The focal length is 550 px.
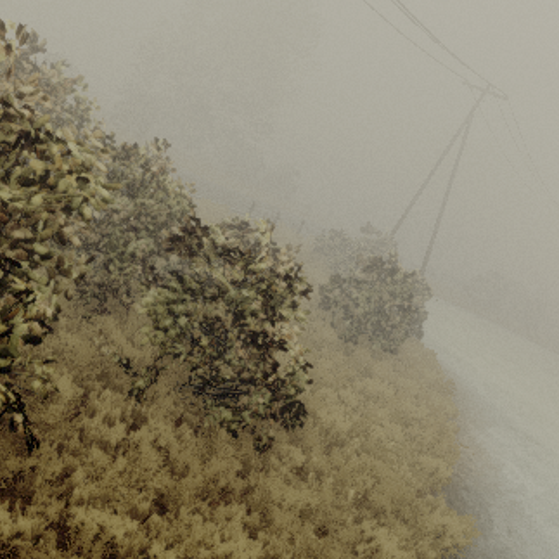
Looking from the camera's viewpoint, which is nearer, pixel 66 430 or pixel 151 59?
pixel 66 430

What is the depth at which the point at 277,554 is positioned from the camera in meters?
6.06

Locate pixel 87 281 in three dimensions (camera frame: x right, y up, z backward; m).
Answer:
(-3.72, -0.06, -10.41)

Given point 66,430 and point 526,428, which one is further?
point 526,428

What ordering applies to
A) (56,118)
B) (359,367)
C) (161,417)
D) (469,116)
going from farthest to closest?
(469,116)
(359,367)
(56,118)
(161,417)

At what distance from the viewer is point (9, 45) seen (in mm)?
5033

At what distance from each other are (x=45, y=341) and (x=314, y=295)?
12924mm

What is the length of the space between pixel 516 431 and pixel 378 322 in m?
6.43

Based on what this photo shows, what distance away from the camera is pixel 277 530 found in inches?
258

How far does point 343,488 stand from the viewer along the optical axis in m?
8.13

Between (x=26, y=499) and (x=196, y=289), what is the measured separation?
143 inches

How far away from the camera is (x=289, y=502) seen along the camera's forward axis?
670 cm

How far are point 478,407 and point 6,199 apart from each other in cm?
1735

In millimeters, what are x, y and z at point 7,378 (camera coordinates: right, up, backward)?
(-2392, -872, -4608)

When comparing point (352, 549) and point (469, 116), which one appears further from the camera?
point (469, 116)

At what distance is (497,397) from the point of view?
71.8ft

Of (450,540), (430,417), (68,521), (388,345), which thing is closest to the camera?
(68,521)

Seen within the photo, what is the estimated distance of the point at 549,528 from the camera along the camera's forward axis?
11954mm

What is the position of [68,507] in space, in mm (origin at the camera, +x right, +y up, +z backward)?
(-2128, -2300, -5206)

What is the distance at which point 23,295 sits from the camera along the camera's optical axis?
15.5 feet
